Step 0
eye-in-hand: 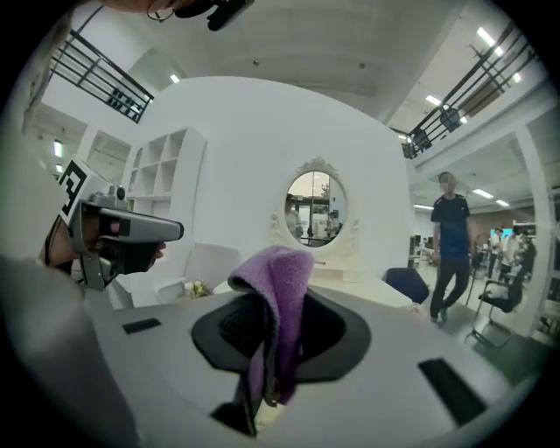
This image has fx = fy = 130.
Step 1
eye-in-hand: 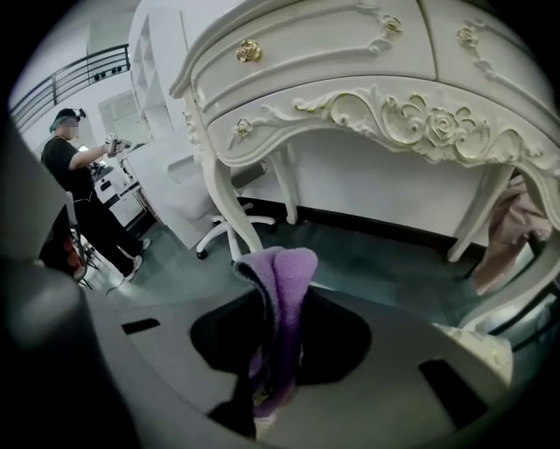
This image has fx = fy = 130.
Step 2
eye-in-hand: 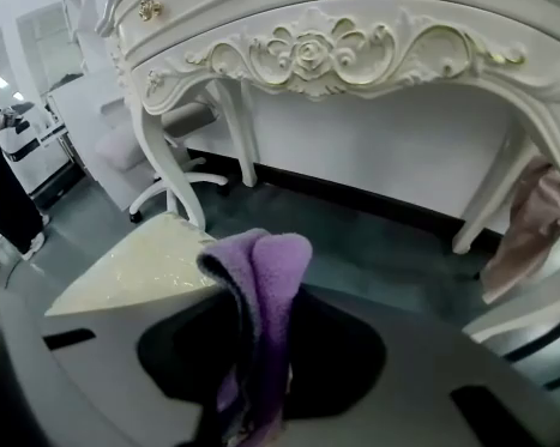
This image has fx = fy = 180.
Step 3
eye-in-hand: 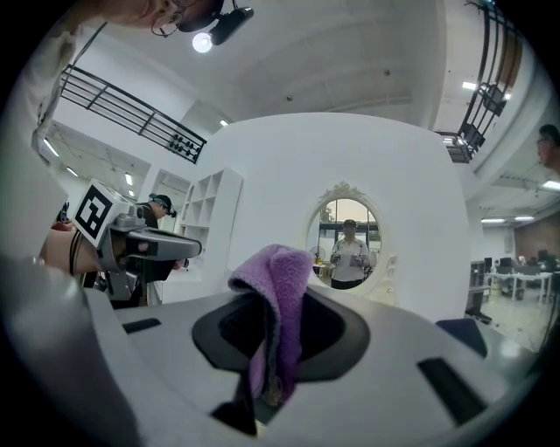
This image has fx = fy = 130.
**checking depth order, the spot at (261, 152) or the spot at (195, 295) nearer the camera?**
The spot at (195, 295).

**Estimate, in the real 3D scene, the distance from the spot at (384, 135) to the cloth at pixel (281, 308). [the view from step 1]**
19.5 cm.

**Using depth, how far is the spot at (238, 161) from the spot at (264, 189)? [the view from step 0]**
35.1 cm.

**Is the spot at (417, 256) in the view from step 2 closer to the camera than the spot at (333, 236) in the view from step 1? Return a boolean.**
True

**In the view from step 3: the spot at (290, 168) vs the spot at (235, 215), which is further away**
The spot at (235, 215).

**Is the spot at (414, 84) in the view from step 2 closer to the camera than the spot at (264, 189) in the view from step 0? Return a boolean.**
True

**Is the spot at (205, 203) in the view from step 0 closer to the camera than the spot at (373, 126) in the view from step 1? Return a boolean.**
False

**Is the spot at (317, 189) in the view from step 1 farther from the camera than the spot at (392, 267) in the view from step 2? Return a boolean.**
True

